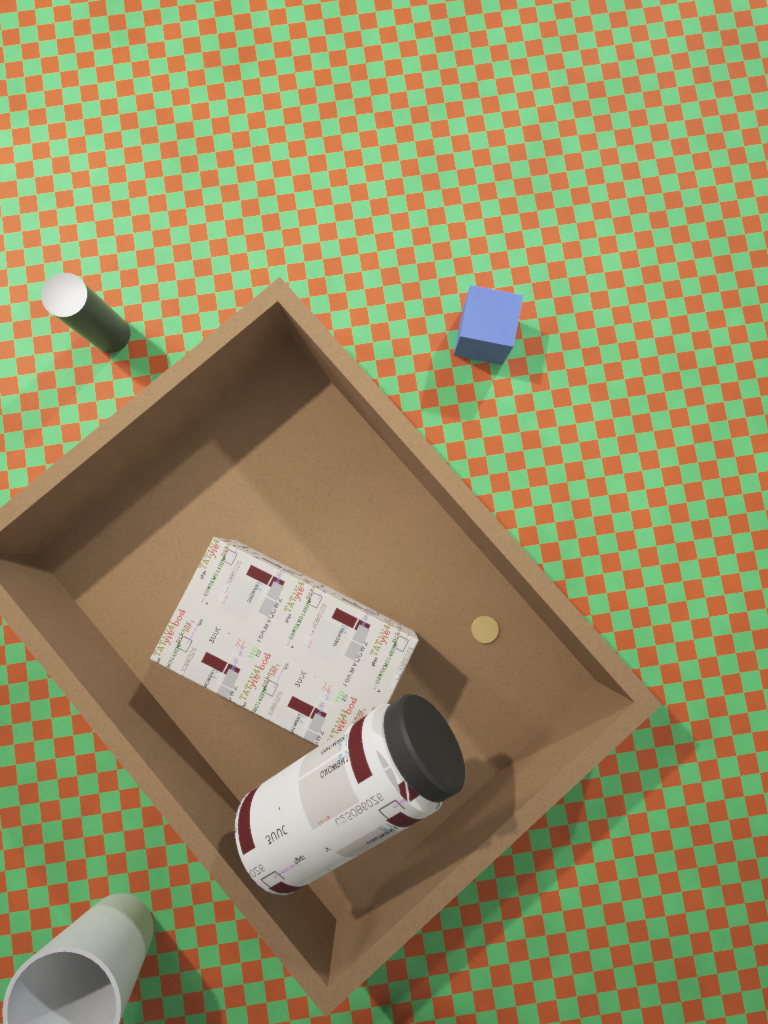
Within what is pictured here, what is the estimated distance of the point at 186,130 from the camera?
51.0cm

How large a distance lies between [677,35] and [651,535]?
0.45 m

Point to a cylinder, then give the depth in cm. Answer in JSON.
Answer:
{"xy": [85, 312], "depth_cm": 42.7}

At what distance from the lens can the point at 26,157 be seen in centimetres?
50.8

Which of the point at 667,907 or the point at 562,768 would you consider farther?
the point at 667,907

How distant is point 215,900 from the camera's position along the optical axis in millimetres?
455

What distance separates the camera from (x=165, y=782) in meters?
0.39

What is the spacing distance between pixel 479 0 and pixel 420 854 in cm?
72.1

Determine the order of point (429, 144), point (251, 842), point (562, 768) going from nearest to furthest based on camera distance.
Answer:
point (251, 842)
point (562, 768)
point (429, 144)

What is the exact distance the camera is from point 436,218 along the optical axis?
1.652 ft

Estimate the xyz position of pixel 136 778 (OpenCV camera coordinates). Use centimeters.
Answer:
(-16.6, 17.8, 39.0)

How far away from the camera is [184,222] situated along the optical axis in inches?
19.79

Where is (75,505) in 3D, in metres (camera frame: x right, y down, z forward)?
(-0.240, -0.005, 0.454)

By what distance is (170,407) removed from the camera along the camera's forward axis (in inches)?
17.11

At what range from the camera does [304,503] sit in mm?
479

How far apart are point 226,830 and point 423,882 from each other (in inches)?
5.60

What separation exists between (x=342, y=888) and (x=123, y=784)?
190 millimetres

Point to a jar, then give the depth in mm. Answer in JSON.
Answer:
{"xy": [349, 795], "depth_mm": 329}

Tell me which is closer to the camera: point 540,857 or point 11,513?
point 11,513
